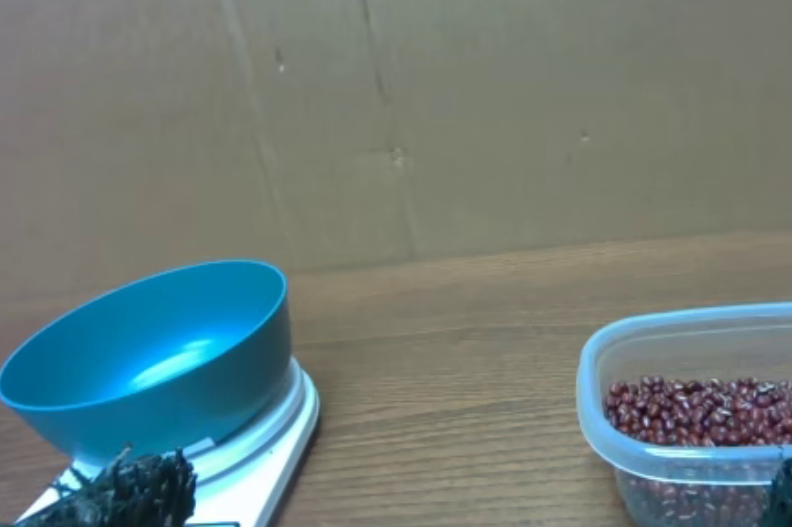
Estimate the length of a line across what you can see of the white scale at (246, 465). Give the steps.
Actual size ~ 5.8 cm
Edge pixels: (190, 460), (279, 503)
Size in the image = sqrt((279 - 190)**2 + (503 - 460)**2) = 99 px
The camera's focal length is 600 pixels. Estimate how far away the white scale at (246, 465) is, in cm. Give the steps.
Depth = focal length * actual size / size in the image = 600 * 5.8 / 99 = 35.2 cm
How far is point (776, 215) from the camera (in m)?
0.588
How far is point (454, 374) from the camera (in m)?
0.449
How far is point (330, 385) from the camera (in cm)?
46.0
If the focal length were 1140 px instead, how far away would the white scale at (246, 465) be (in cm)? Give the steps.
Depth = focal length * actual size / size in the image = 1140 * 5.8 / 99 = 66.8 cm
